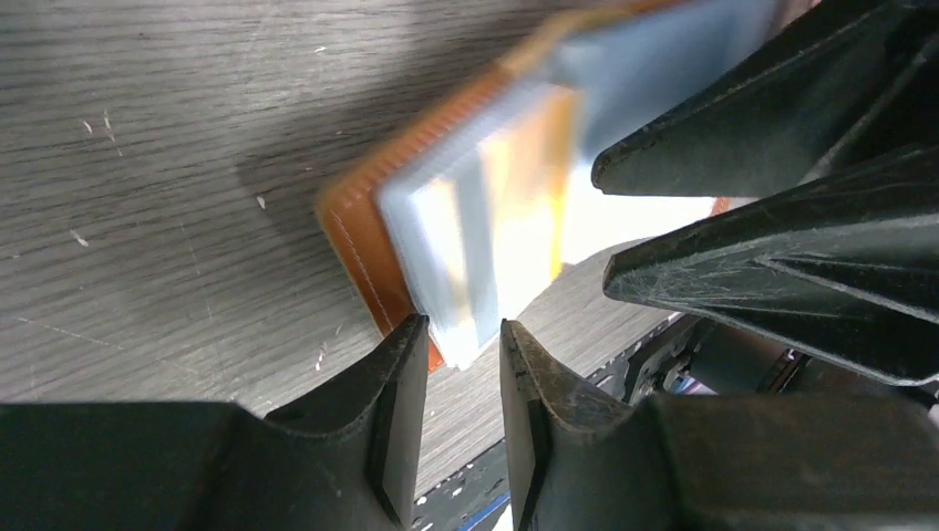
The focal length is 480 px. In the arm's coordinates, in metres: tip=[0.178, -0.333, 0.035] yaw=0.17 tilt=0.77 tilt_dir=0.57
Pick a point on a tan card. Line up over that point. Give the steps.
Tan card: at (526, 188)
Spot straight below the gripper: (453, 319)
Offset right in the image ≈ 0.026 m
Offset up in the image ≈ 0.038 m
Image right, in the arm's axes = (cos(yaw), sin(yaw)) = (cos(0.17), sin(0.17)) = (0.986, 0.169)
Image up, in the arm's axes = (-sin(yaw), cos(yaw)) = (-0.169, 0.986)
Move = offset right * image right + offset up * image up = 0.026 * (0.986, 0.169) + 0.038 * (-0.169, 0.986) = (0.019, 0.042) m
New position = tip + move = (0.178, -0.333) + (0.019, 0.042) = (0.197, -0.291) m
Distance to move = sqrt(0.019^2 + 0.042^2) = 0.046 m
Lined up already (within 0.02 m)? 0.046 >= 0.02, so no
